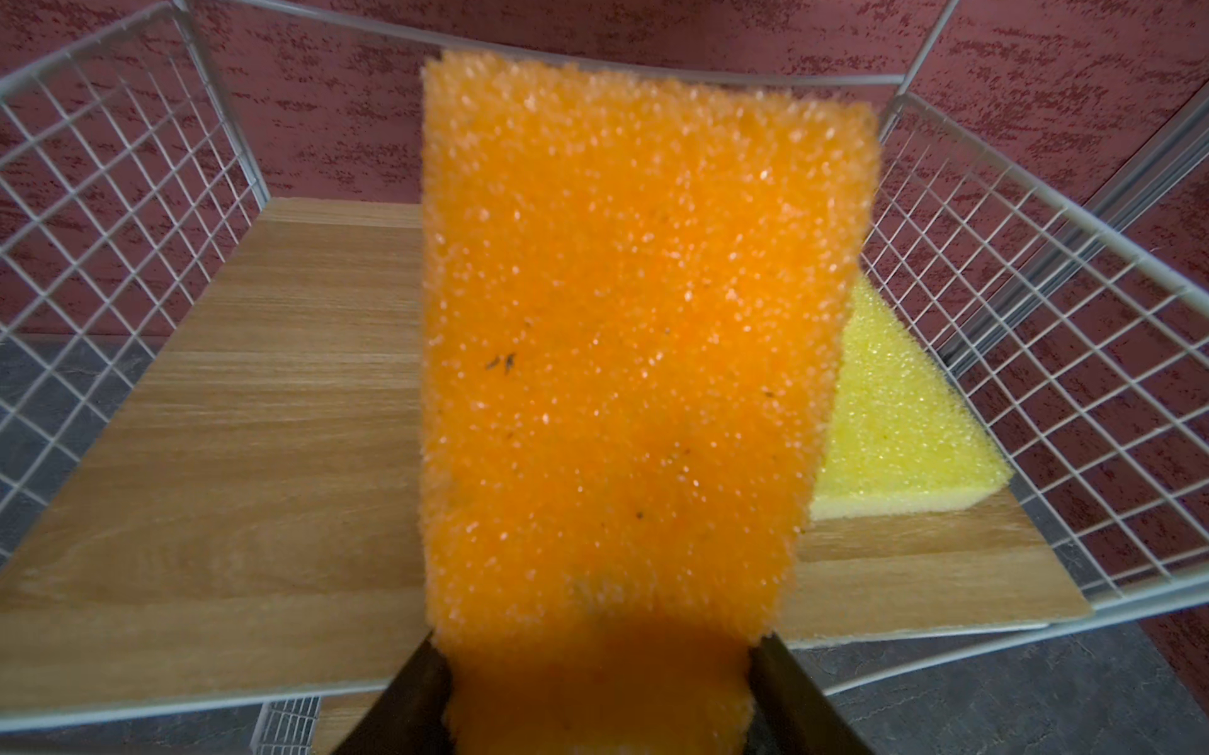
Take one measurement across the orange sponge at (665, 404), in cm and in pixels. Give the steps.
Real size: about 5.8 cm
Edge pixels: (421, 403), (833, 405)
Size in the image = sqrt((833 - 421)^2 + (405 - 403)^2) = 412 px
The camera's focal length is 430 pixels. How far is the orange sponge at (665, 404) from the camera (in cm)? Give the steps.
Distance = focal length * real size / size in the image = 430 * 5.8 / 412 = 6.1 cm
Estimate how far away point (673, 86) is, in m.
0.054
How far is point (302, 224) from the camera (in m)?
0.193
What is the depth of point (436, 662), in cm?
7.3
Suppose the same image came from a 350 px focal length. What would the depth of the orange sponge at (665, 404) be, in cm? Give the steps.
Distance = focal length * real size / size in the image = 350 * 5.8 / 412 = 4.9 cm
